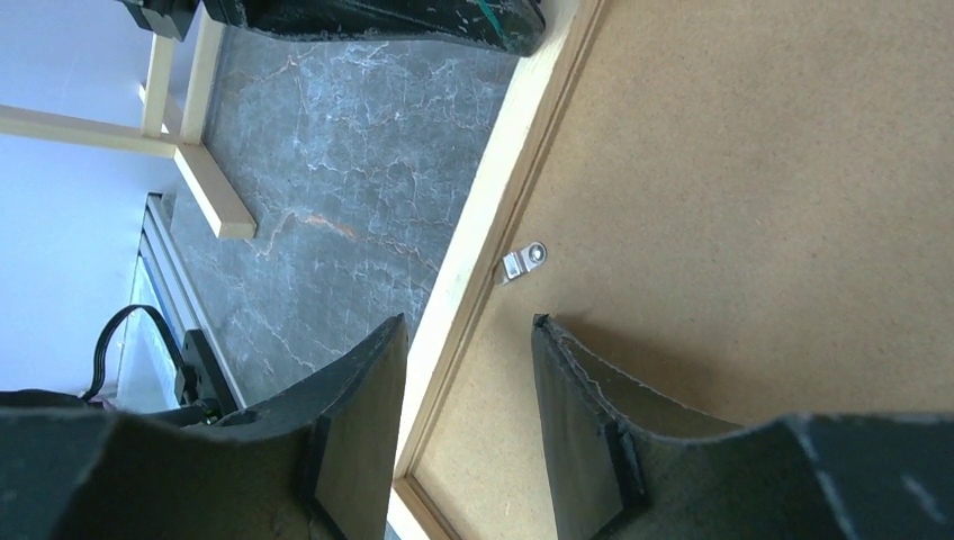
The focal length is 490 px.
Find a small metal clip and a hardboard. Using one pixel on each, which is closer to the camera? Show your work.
Small metal clip: at (521, 261), depth ~ 16.0 cm
Hardboard: at (740, 213), depth ~ 11.5 cm
Compare the depths: 11.5 < 16.0
Closer: hardboard
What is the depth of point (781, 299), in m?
0.109
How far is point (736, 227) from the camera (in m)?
0.116
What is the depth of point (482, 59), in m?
0.186
